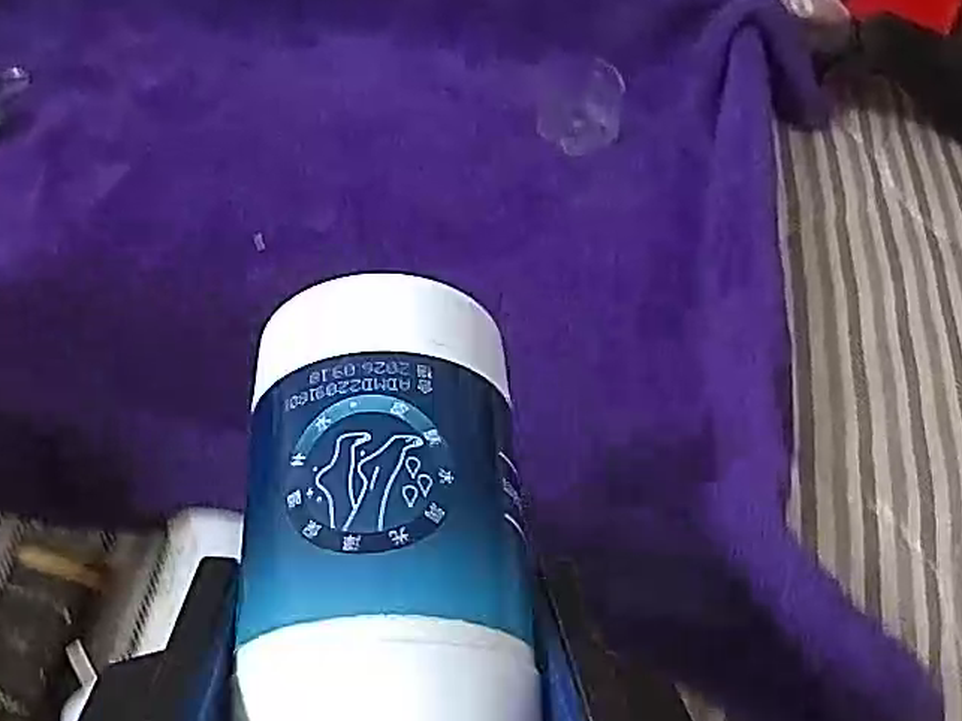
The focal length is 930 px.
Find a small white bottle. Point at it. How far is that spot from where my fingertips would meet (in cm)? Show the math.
Where the fingertips would meet: pixel (393, 606), depth: about 12.9 cm
Small white bottle: pixel (386, 681), depth: about 8.4 cm
Forward = object depth - fingertip depth = 8.4 - 12.9 = -4.5 cm
Right of the fingertips: about -0.1 cm
Down from the fingertips: about -0.5 cm
Distance = sqrt(forward^2 + right^2 + down^2) = sqrt((-4.5)^2 + (-0.1)^2 + (-0.5)^2) = 4.5 cm
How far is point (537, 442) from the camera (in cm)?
20.9
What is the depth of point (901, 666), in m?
0.147
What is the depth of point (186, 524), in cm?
18.0
